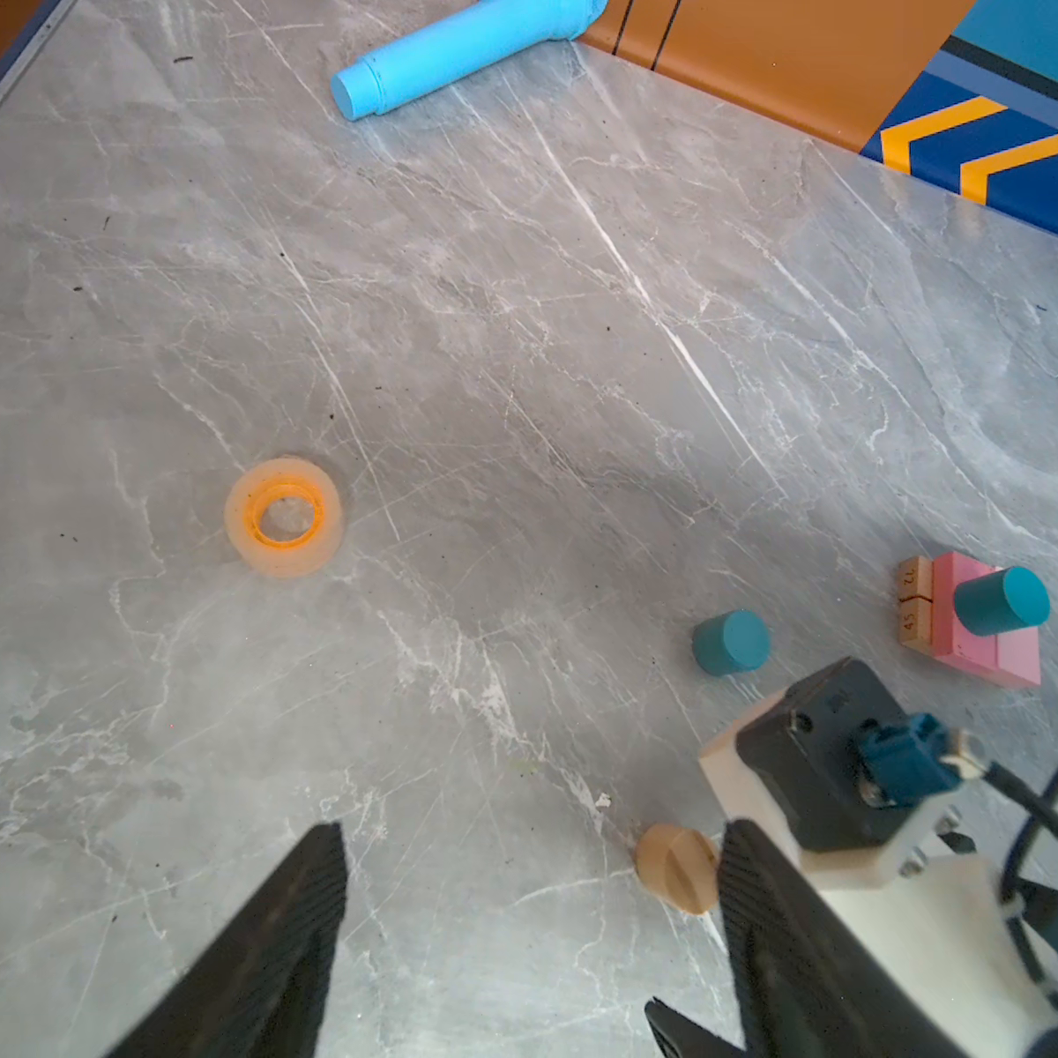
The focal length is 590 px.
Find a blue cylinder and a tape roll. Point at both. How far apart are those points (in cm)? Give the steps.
Blue cylinder: pixel (1000, 600), depth ≈ 31.2 cm
Tape roll: pixel (283, 479), depth ≈ 28.6 cm
Difference across the image ≈ 37.1 cm
Depth difference = 31.2 − 28.6 = 2.6 cm
Distance = √(difference across the image² + depth difference²) = √(37.1² + 2.6²) = 37.2 cm
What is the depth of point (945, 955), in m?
0.157
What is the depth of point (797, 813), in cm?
15.0
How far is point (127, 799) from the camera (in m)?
0.245
